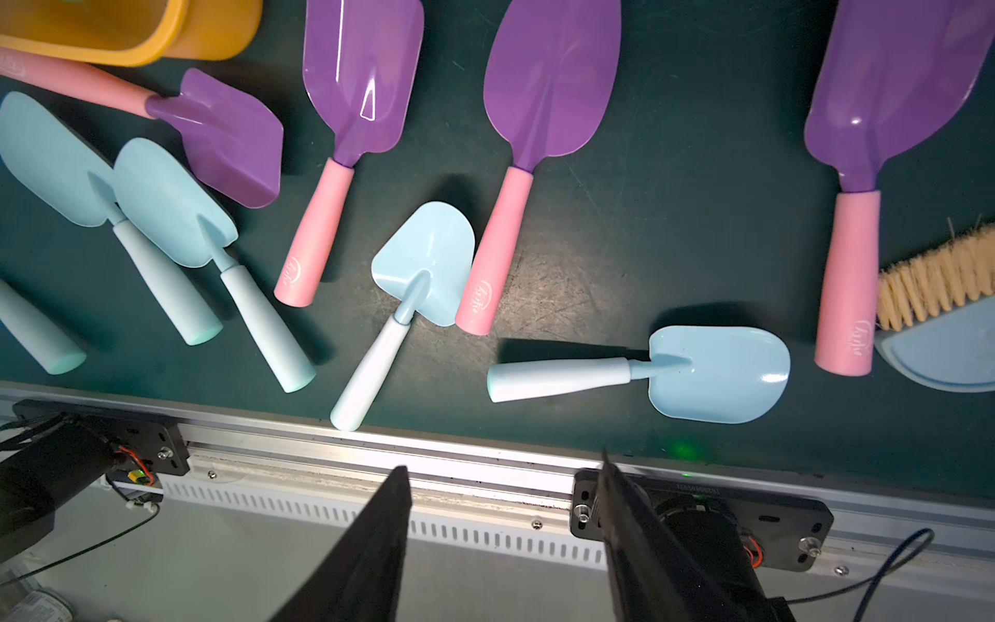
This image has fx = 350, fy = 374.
Input: If the gripper had to move its fingertip point to the pink handle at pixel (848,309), what x, y, z displacement in cm along the camera axes (x right, y forward, z up) would that be?
Output: 20.3, 10.7, 4.2
Input: vector from the fingertips to the purple pink-handled plastic shovel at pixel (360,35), camera axes (x right, y forward, z up), in cm?
Output: -7.9, 10.5, 18.9
